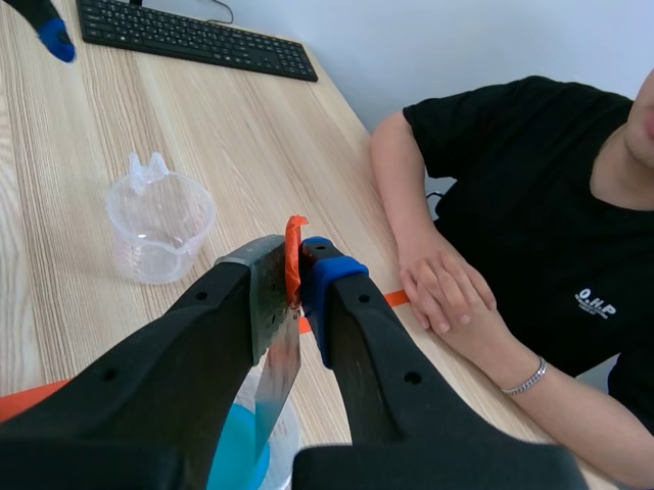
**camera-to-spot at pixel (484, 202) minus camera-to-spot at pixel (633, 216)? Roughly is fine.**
5 in

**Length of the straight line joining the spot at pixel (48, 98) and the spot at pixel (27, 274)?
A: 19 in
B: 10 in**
B

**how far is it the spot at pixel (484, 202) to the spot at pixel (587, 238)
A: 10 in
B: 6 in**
B

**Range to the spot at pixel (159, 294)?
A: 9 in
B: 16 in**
B

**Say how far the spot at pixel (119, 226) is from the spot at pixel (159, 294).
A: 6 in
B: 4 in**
B

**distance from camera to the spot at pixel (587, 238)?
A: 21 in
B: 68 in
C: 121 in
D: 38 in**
A

